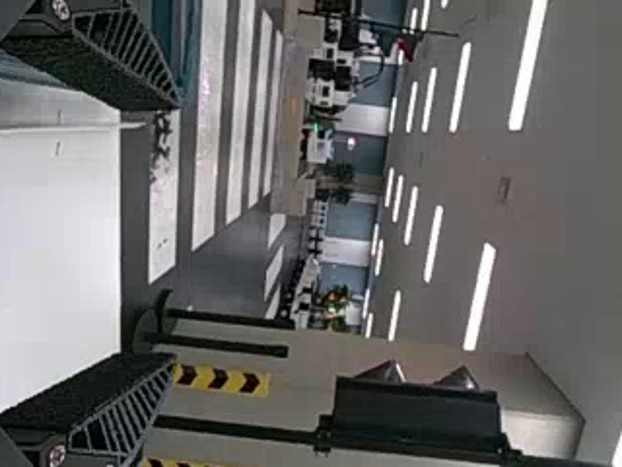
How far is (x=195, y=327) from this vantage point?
3.30 m

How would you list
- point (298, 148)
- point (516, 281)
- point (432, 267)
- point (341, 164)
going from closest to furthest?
point (516, 281) < point (432, 267) < point (298, 148) < point (341, 164)

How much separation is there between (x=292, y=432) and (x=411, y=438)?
50.4cm

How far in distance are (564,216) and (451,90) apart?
14.254ft

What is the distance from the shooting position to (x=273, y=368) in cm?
276.4

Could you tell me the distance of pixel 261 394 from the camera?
2.56m

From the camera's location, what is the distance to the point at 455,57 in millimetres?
6706

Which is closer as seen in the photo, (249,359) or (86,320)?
(86,320)

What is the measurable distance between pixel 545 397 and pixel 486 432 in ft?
3.82

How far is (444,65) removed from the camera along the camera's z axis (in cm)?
750.0

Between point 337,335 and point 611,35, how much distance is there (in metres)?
2.80

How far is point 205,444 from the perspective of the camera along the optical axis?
2661 millimetres

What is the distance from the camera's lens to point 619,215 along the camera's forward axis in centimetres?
231.7

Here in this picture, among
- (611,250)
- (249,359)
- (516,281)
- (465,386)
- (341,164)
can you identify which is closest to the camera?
(465,386)

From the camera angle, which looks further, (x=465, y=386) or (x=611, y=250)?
(x=611, y=250)

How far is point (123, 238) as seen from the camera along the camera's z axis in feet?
7.42

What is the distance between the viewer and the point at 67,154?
1.770 ft

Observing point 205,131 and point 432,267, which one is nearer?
point 205,131

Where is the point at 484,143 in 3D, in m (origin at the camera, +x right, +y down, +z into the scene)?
(2.041, -1.062, 4.810)

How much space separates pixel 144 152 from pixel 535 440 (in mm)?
2830

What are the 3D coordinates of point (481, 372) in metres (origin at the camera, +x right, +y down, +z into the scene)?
(1.191, 0.974, 2.874)

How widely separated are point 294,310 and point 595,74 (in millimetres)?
7920

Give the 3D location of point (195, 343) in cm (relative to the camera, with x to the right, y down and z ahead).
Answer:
(-67.5, 64.6, 251.9)
